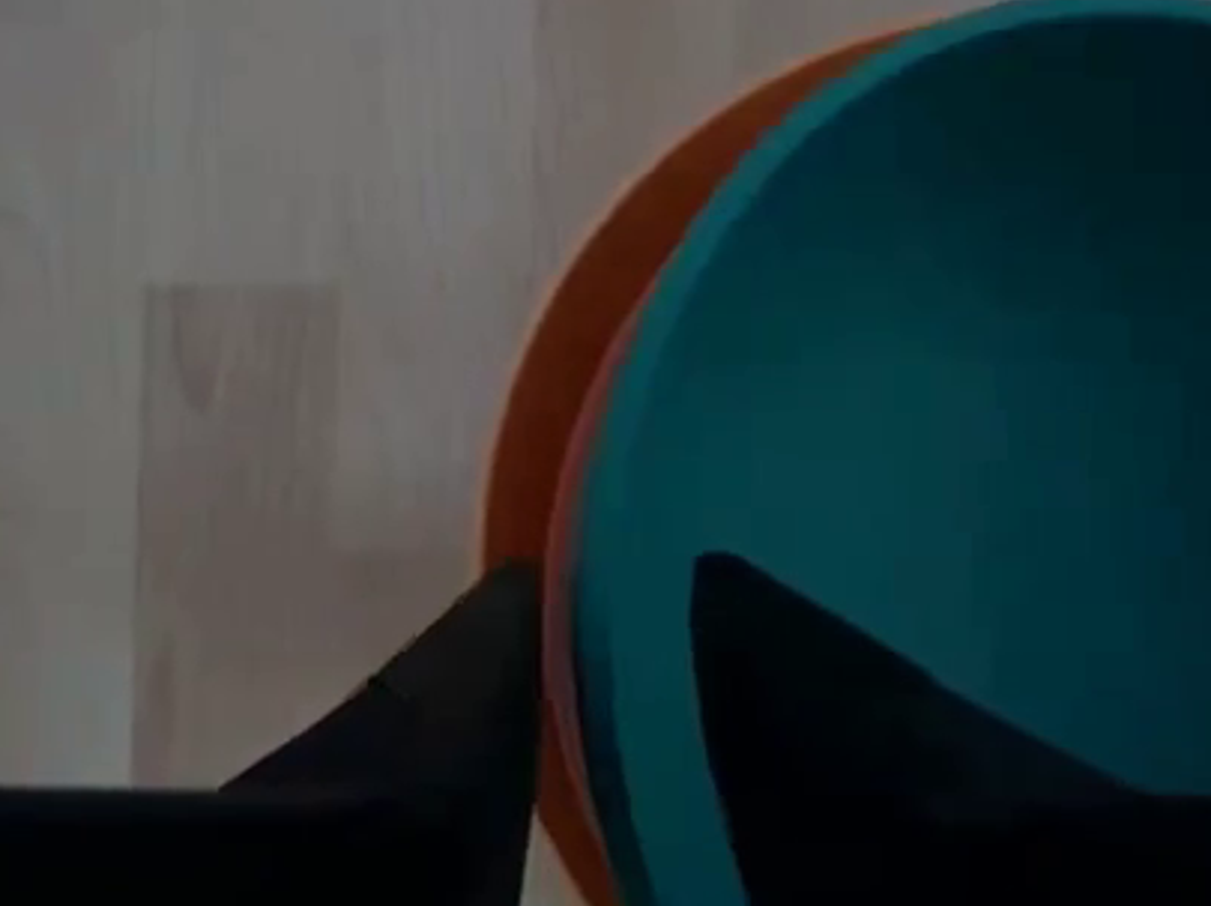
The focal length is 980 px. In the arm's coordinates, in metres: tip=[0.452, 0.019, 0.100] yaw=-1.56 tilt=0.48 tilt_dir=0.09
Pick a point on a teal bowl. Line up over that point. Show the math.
Teal bowl: pixel (1039, 390)
Going straight down, the gripper lands at: (609, 593)
Error right in the picture ~ 0.071 m
Error up in the picture ~ 0.030 m
Picture right, in the arm's axes = (cos(yaw), sin(yaw)) = (cos(-1.56), sin(-1.56)) = (0.011, -1.000)
Picture up, in the arm's axes = (-sin(yaw), cos(yaw)) = (1.000, 0.011)
Move = error right * picture right + error up * picture up = 0.071 * (0.011, -1.000) + 0.030 * (1.000, 0.011) = (0.031, -0.071) m
Target = tip + move = (0.452, 0.019) + (0.031, -0.071) = (0.483, -0.052) m
Length of the move = sqrt(0.031**2 + (-0.071)**2) = 0.077 m
Lined up before moving (within 0.02 m)? 0.077 >= 0.02, so no
